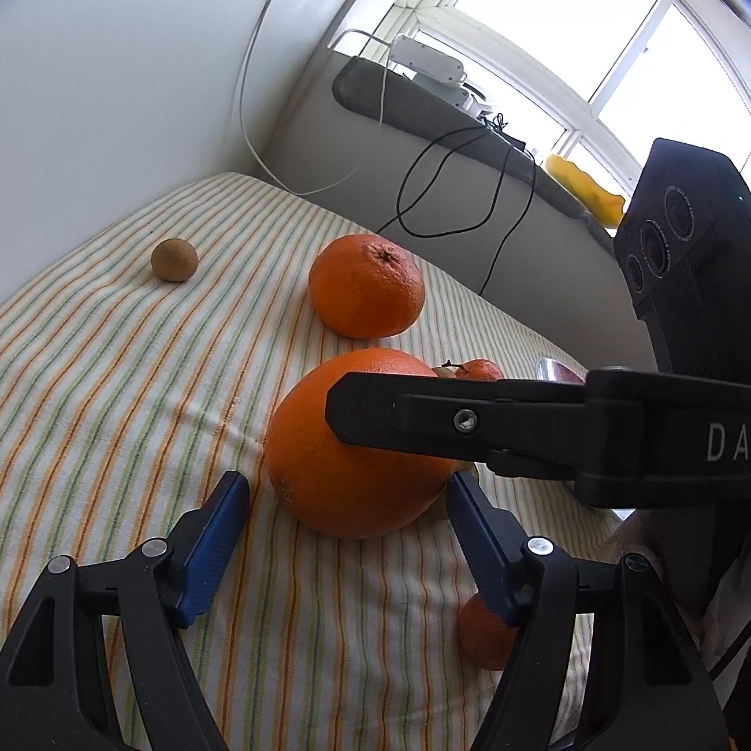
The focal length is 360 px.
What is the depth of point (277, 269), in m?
0.233
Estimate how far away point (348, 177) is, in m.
0.436
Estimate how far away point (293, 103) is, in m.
0.380
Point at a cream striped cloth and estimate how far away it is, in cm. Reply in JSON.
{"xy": [97, 408], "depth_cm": 11.1}
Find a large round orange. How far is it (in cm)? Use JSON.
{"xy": [364, 282], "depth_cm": 19.1}
